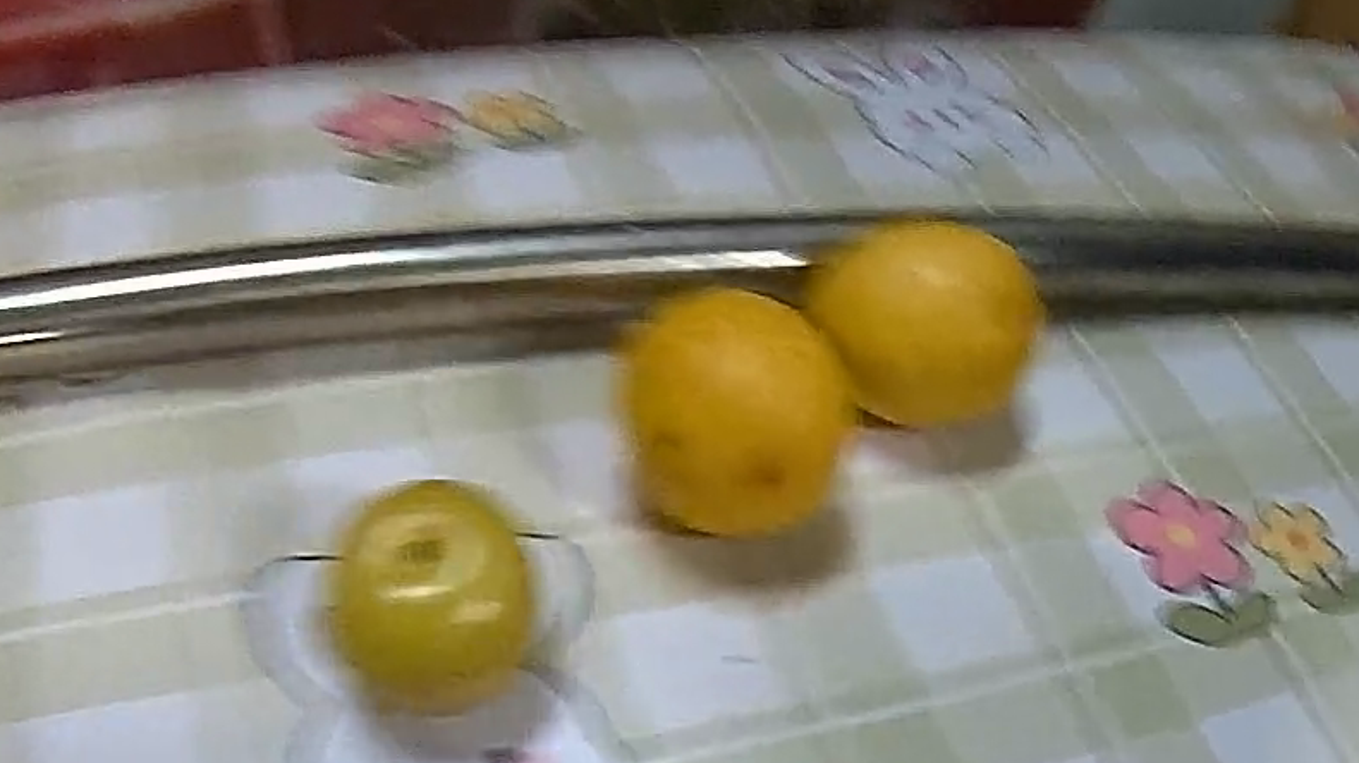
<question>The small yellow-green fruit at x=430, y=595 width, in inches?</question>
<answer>1.7 in</answer>
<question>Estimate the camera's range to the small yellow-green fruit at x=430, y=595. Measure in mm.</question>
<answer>237 mm</answer>
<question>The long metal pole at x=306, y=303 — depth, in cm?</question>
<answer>30.5 cm</answer>
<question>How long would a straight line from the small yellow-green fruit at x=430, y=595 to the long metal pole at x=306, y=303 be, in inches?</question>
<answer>4.5 in</answer>
